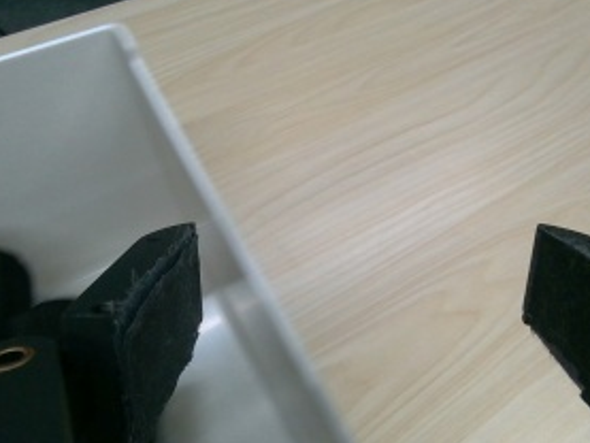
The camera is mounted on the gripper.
Q: Is the surface at <512, 111> farther from the camera than the surface at <22, 237>? Answer yes or no.
A: Yes
Q: What's the depth of the surface at <20, 58> in this frame, in inches?
A: Estimated at 6.3 in.
Q: Is the surface at <137, 375> set back farther from the camera than the surface at <299, 280>? Answer yes or no.
A: No
Q: Estimate the distance from the camera to the surface at <329, 301>. Report lengths in inches.
A: 10.9 in, roughly.
Q: What's the z-distance of the surface at <350, 363> from the camera, in inches?
A: 10.2 in or so.
Q: Estimate the true distance between the surface at <22, 237> and the surface at <20, 58>. Report lengths in inches.
A: About 3.7 in, straight-line.
Q: How far is the surface at <137, 375> from the surface at <299, 280>, in inches?
A: I'd say 8.4 in.
